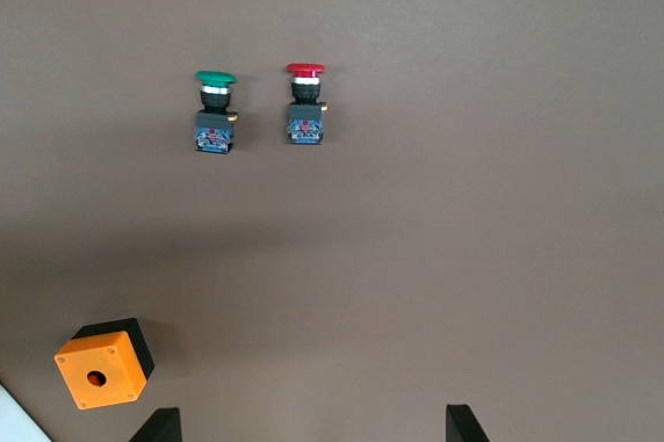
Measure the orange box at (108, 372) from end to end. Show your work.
Physical span: about 10.0 cm
Edges: (90, 327), (120, 402)
Span in pixels = sqrt((120 - 90)^2 + (402 - 327)^2) = 81 px
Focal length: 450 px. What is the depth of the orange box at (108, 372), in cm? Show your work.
Depth = focal length * physical span / span in pixels = 450 * 10.0 / 81 = 55.6 cm
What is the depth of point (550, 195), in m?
0.527
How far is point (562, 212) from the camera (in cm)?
53.6
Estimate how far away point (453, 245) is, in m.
0.544
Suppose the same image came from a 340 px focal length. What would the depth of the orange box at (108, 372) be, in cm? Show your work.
Depth = focal length * physical span / span in pixels = 340 * 10.0 / 81 = 42.0 cm
